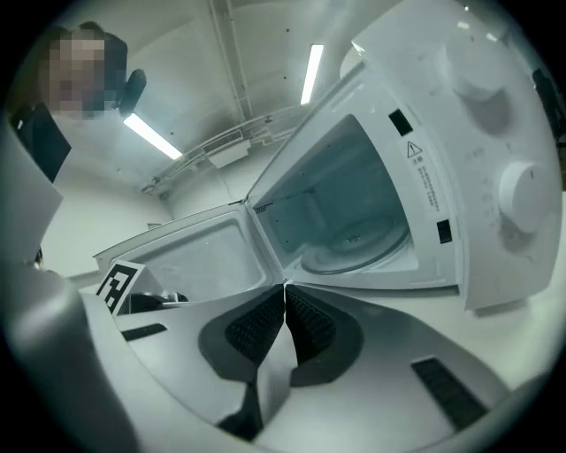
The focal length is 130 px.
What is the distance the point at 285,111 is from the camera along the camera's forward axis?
287.7cm

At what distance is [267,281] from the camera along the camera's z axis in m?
0.30

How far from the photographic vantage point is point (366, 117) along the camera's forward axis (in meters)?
0.09

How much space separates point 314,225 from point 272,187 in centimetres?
25.5

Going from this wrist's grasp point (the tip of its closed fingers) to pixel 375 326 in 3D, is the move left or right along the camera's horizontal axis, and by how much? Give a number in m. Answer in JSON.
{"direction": "right", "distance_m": 0.050}

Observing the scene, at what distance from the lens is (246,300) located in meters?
0.08

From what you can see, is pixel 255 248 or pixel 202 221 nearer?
pixel 202 221

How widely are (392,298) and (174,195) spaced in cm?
529.9

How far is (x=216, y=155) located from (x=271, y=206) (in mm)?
3602

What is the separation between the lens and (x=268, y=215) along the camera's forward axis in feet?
1.16

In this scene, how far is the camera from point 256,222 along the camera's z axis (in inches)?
13.14

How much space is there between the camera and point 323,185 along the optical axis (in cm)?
44.7

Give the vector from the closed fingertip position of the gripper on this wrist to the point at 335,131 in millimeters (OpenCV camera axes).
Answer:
(65, -159, 23)

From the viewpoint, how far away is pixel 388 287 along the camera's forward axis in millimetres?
139

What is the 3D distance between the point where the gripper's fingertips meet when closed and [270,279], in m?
0.22

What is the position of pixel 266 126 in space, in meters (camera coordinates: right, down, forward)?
(-0.480, -2.634, 3.084)

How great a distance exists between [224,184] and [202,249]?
4026 millimetres

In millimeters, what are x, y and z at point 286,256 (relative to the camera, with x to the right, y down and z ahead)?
(6, 84, 349)

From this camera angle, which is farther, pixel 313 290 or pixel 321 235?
pixel 321 235

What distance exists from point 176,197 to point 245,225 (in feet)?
16.15

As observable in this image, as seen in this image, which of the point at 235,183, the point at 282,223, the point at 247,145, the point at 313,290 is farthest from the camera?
the point at 235,183

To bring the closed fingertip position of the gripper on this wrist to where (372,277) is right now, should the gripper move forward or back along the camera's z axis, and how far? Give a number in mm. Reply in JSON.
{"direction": "forward", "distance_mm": 47}

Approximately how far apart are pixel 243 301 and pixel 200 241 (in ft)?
0.79

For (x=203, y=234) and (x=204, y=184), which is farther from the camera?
(x=204, y=184)

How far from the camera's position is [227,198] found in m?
3.82

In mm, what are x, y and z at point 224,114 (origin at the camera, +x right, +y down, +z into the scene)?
(-1378, -2513, 2387)

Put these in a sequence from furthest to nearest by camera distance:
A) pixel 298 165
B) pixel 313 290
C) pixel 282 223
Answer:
pixel 282 223 → pixel 298 165 → pixel 313 290
